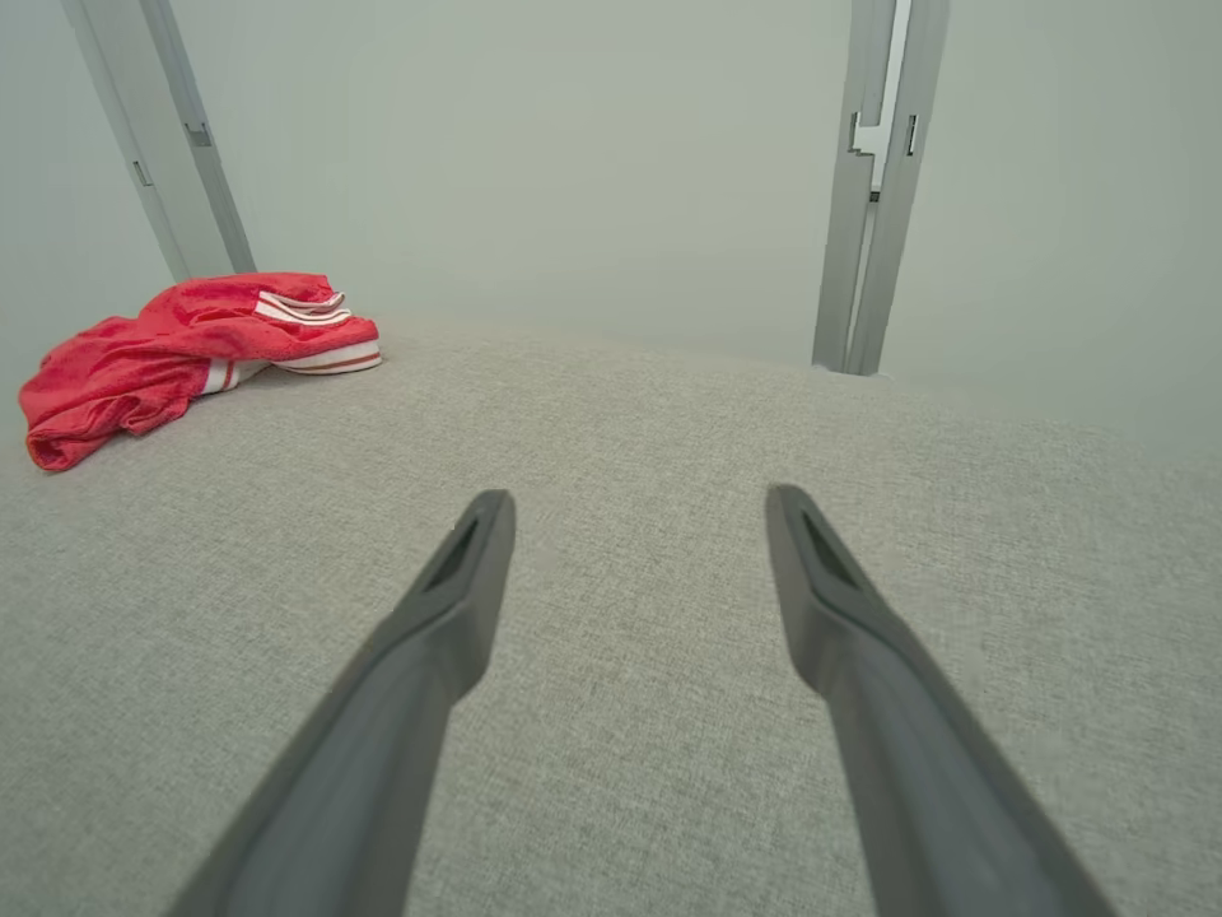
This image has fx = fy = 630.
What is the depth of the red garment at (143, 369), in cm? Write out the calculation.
Physical size ≈ 23.8 cm
Opposite edges: (22, 410), (341, 303)
Size in the image = √((341 − 22)² + (410 − 303)²) = 336 px
Depth = focal length × physical size / size in the image = 630 × 23.8 / 336 = 44.6 cm
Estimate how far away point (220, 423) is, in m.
0.40
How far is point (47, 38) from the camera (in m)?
0.80
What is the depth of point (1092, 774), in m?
0.18
